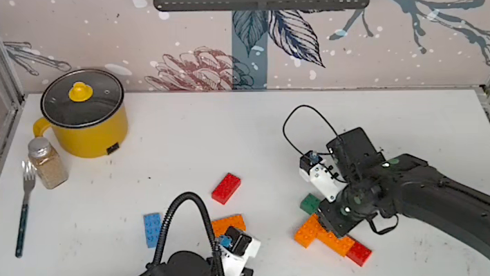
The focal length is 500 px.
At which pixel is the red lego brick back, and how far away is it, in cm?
(227, 187), 103.4 cm
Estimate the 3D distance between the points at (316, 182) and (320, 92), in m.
0.433
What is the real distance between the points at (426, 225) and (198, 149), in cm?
58.6
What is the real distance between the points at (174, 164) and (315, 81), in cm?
42.1
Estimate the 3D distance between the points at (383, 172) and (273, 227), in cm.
36.4
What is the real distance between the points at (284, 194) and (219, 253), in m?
0.383
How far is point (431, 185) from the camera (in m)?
0.630
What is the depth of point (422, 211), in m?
0.630
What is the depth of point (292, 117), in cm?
83.3
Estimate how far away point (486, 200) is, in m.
0.562
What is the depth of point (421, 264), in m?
0.949
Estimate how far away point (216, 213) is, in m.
1.027
